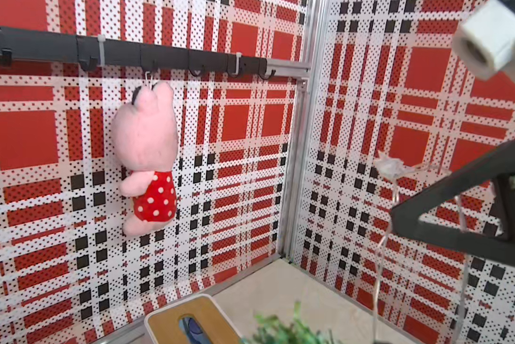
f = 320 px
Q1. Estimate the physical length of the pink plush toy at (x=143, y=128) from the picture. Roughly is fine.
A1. 19 cm.

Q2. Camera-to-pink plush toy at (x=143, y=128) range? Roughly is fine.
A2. 42 cm.

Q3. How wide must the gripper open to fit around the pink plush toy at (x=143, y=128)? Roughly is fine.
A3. 8 cm.

